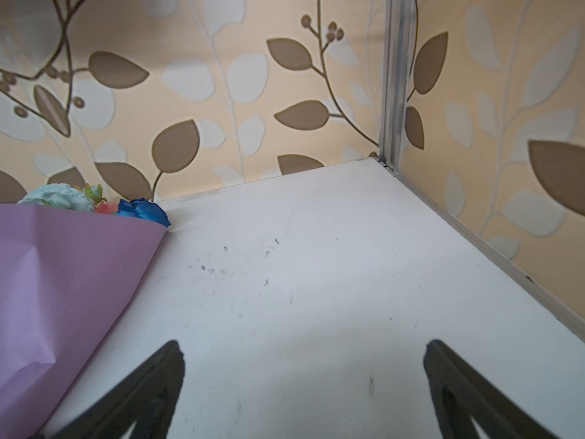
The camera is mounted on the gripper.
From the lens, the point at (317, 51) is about 17 inches away.
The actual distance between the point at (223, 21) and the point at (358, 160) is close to 14 inches.
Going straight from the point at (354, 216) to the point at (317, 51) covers 12 inches.
